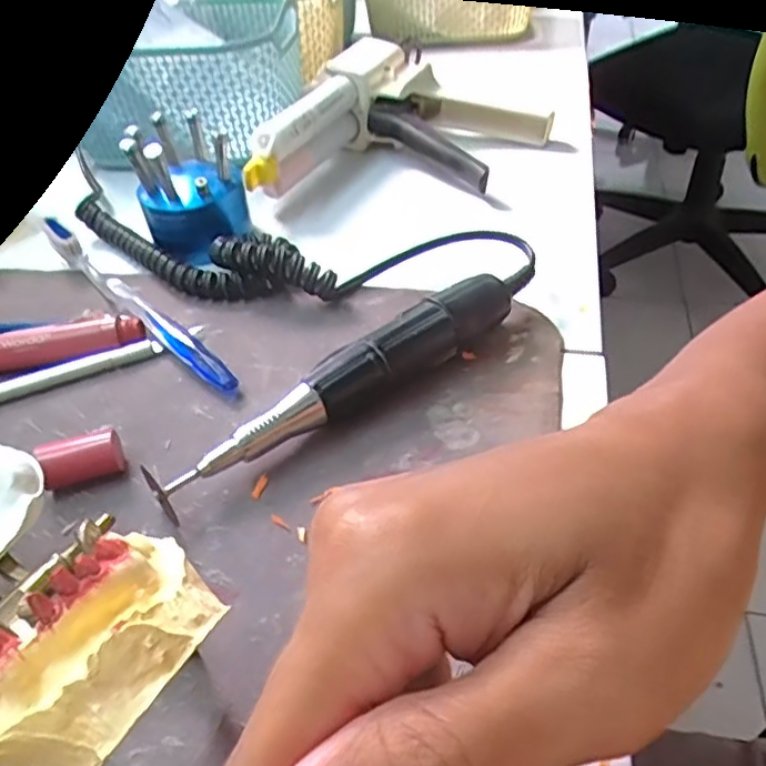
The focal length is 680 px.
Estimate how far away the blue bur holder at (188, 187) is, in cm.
39.2
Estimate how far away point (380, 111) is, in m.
0.41
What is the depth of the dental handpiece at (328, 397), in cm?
28.2
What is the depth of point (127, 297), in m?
0.35
